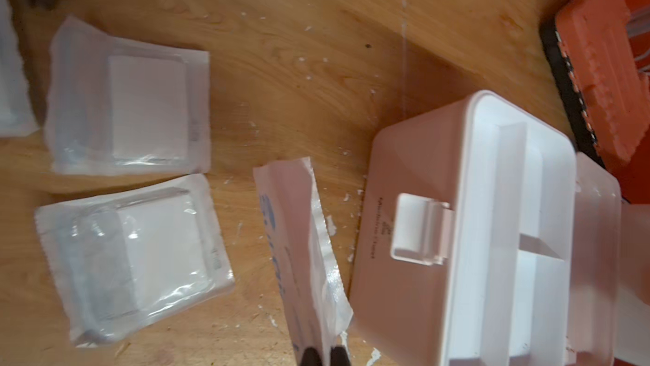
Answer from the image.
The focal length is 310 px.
Tell me how wide the white latch at (x=423, y=219) is. Report lengths in cm. Answer in a sentence. -> I'd estimate 3.9 centimetres.
